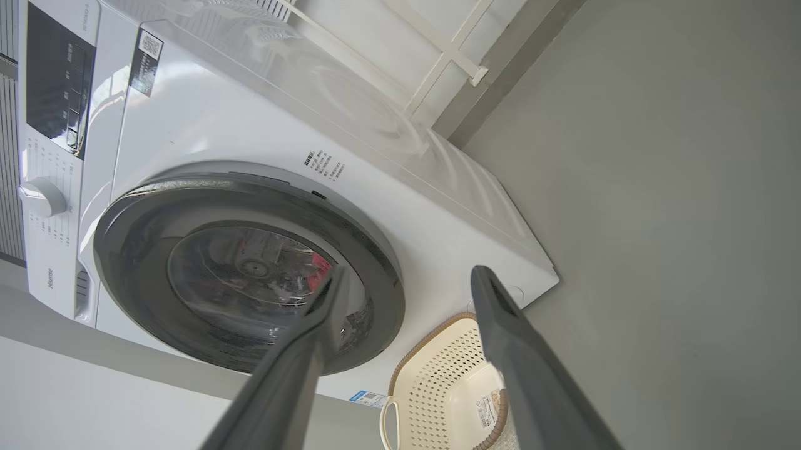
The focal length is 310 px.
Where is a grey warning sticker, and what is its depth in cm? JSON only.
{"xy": [148, 42], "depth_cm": 30.9}
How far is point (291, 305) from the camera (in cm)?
67.4
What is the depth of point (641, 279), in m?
0.47
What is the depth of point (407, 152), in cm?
53.7
